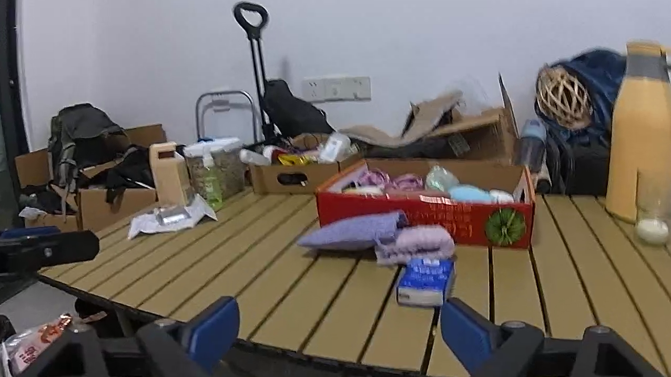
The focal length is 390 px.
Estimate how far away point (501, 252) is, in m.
0.501
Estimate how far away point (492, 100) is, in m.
1.184
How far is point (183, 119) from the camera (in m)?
1.579
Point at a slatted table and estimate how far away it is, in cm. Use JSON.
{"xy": [256, 279], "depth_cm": 49.1}
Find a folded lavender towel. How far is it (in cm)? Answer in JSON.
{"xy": [354, 234], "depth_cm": 50.4}
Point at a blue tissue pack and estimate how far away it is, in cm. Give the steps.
Pixel: (425, 279)
Edge pixels: (398, 281), (452, 284)
Size in the image = √((452 - 398)² + (284 - 281)²) = 54 px
Physical size ≈ 6.0 cm
Distance from the camera = focal length · physical size / size in the image = 390 · 6.0 / 54 = 43.3 cm
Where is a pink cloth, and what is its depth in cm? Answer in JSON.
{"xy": [417, 245], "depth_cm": 48.2}
